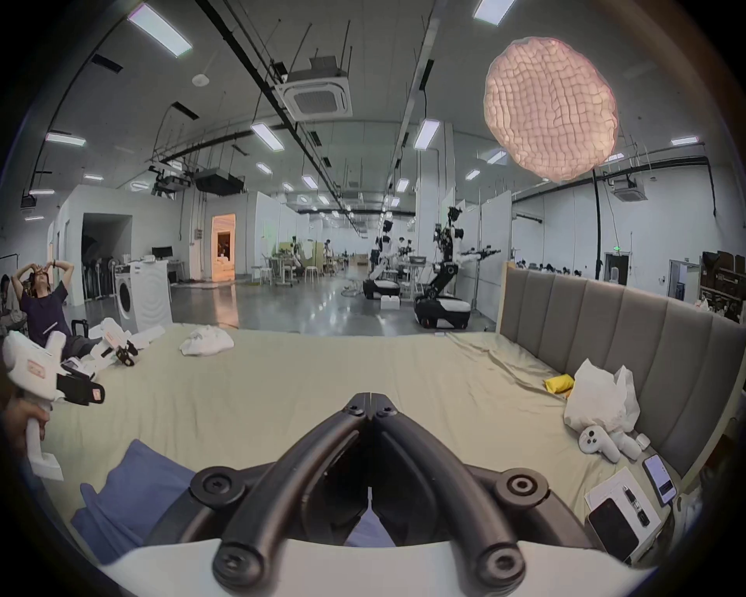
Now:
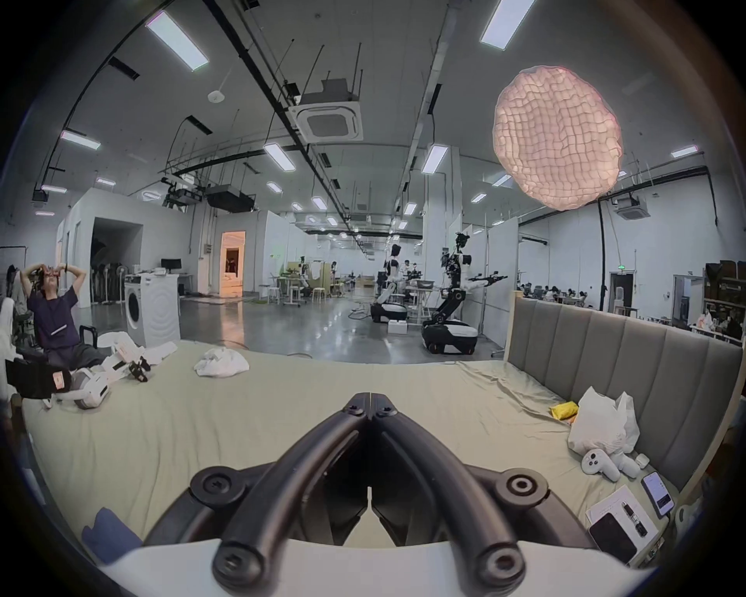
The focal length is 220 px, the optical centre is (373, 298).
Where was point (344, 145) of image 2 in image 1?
[333, 122]
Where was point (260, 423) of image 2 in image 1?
[241, 398]
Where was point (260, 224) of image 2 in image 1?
[250, 206]
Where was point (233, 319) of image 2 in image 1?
[227, 303]
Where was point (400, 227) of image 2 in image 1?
[393, 205]
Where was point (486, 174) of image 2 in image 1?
[480, 150]
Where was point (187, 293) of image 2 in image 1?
[180, 280]
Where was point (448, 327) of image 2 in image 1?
[440, 301]
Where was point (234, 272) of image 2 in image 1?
[227, 256]
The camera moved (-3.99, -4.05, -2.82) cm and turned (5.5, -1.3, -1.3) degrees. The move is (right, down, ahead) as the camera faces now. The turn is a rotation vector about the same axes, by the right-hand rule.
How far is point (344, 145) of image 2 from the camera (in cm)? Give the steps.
Same point in image 1: (333, 122)
Lens distortion: too large to triangulate
Depth by eye ≈ 548.6 cm
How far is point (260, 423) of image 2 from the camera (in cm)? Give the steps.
Same point in image 1: (241, 398)
Lens distortion: too large to triangulate
Depth by eye ≈ 49.1 cm
